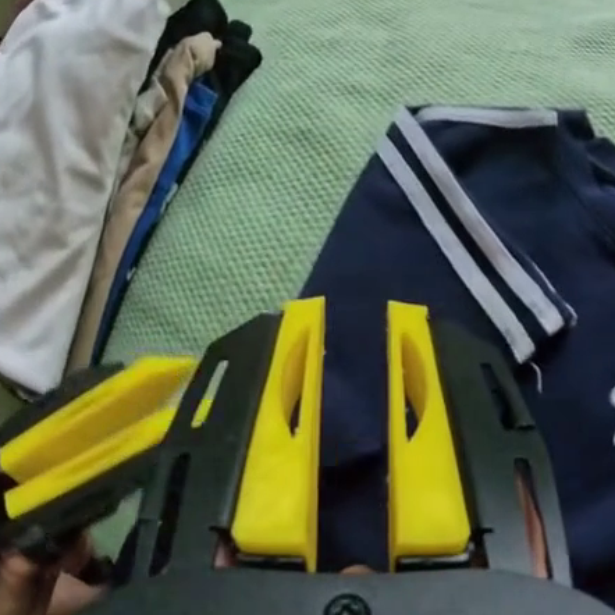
The distance separating the surface at (470,306) and the surface at (362,509) is roughly 13 centimeters.
The surface at (438,2) appears at a camera distance of 33 centimeters.
The photo places the surface at (110,36) at a depth of 22 centimeters.
The surface at (362,509) is at a depth of 19 centimeters.
Along the camera's viewing axis, the surface at (50,344) is 26 centimeters out.
By my estimate, the surface at (178,153) is 31 centimeters from the camera.
From the lens, the surface at (134,146) is about 30 centimeters away.
In camera coordinates, the surface at (470,306) has a depth of 21 centimeters.
